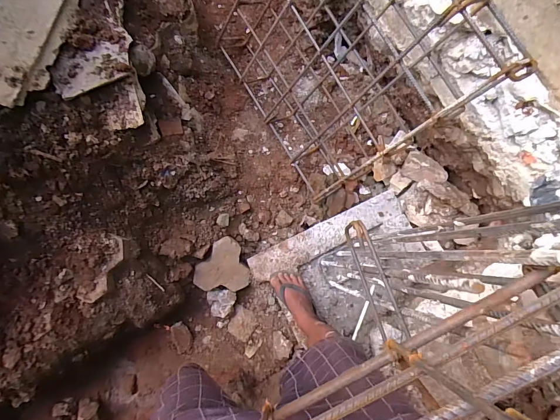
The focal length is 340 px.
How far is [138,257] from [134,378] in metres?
0.454

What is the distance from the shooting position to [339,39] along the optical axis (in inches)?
46.61

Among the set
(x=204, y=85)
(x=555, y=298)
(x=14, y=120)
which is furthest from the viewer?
(x=204, y=85)

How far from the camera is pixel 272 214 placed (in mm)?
1213

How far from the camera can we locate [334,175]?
1.234 meters

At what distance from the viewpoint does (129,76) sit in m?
0.846

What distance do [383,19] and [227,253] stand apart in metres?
0.850

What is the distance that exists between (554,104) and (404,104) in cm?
44.9

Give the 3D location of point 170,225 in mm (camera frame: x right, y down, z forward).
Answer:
(-346, 49, 1070)

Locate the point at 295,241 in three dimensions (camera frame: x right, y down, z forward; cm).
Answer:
(5.2, 11.0, 116.7)

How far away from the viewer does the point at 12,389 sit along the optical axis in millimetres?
882

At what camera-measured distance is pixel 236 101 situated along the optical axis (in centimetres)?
119.6

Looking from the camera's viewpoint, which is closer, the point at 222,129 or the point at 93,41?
the point at 93,41

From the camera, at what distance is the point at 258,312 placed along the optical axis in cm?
121.0

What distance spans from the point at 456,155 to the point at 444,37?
0.385 m

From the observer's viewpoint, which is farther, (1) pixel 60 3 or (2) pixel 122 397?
(2) pixel 122 397

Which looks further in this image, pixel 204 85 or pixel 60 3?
pixel 204 85

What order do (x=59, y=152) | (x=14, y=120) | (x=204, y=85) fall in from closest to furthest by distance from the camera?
(x=14, y=120) < (x=59, y=152) < (x=204, y=85)

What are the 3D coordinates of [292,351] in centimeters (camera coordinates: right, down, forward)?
(4.3, 47.6, 114.4)

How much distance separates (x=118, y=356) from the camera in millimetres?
1106

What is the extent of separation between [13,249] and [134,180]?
0.316 metres

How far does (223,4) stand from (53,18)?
2.256 feet

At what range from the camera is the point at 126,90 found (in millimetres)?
846
